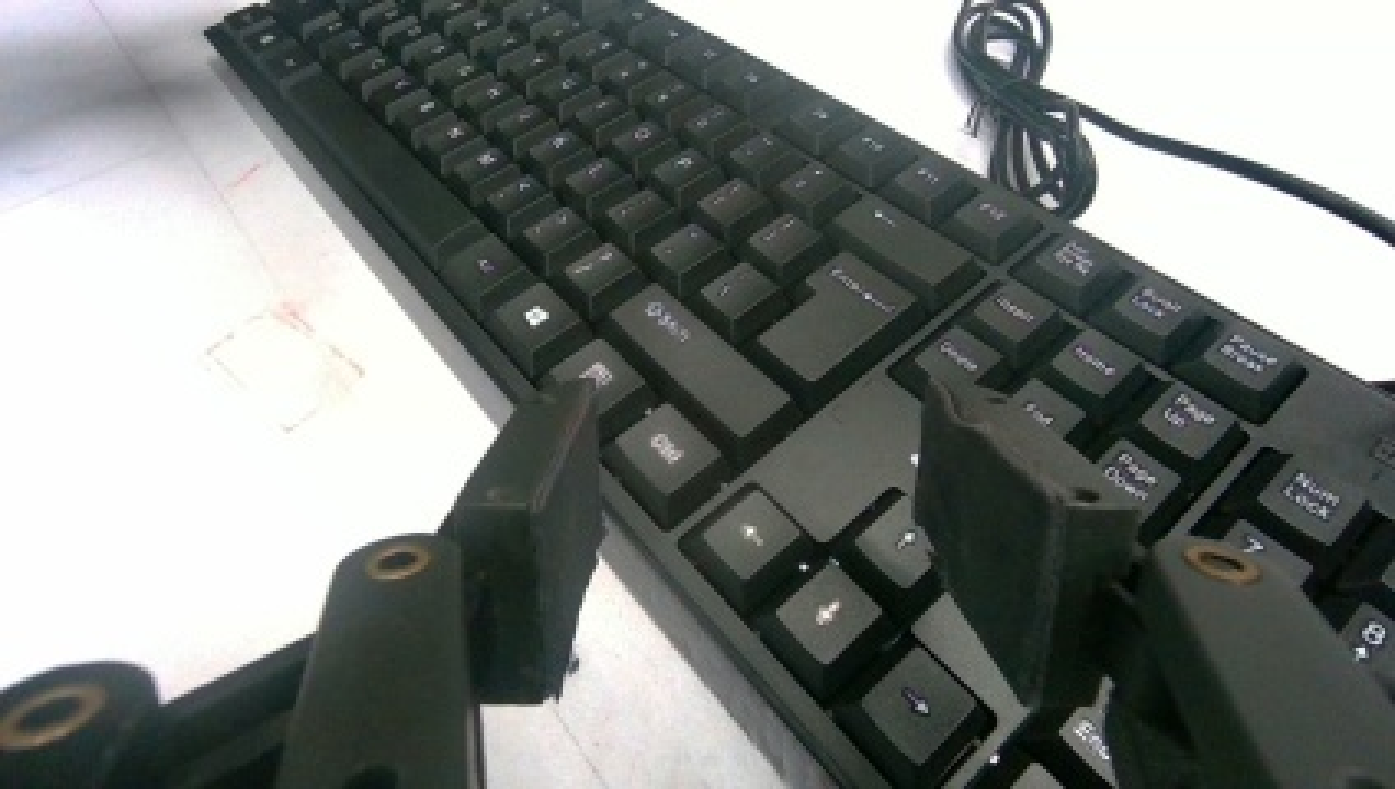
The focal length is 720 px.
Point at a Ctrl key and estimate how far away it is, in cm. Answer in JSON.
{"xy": [666, 461], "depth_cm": 13.9}
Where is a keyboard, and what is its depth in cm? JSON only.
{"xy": [669, 235], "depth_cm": 17.9}
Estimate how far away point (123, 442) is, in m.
0.175
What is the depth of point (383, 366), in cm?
18.4
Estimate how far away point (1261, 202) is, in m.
0.202
